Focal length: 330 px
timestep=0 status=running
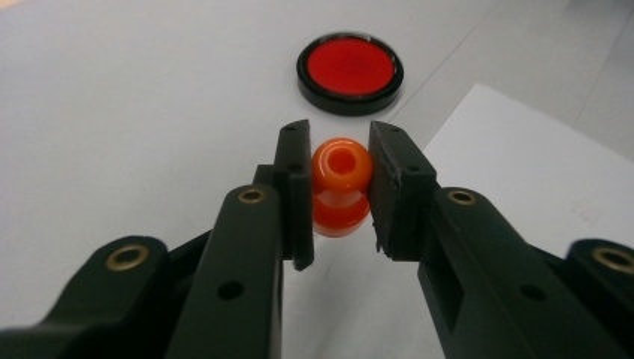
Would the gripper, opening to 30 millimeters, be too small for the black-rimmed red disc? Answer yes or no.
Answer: yes
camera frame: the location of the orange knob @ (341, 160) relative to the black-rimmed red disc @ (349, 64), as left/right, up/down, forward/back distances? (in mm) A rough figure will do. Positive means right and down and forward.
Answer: -13, 68, -102
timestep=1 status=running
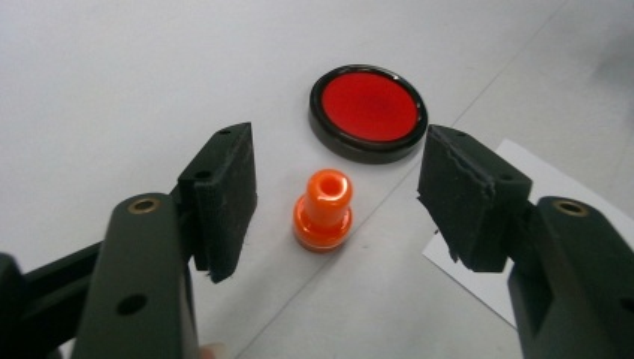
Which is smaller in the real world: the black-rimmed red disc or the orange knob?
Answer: orange knob
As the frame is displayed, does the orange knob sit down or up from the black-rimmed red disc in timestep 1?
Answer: down
